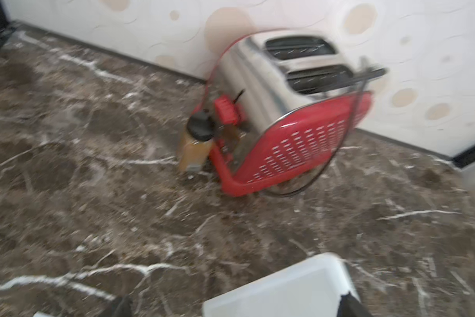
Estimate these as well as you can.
How wide must the gripper open to fit around the small bottle at <196, 143>?

4.8 centimetres

What is the length of the small bottle at <196, 143> at its widest or tallest, whichever is longer?

10.5 centimetres

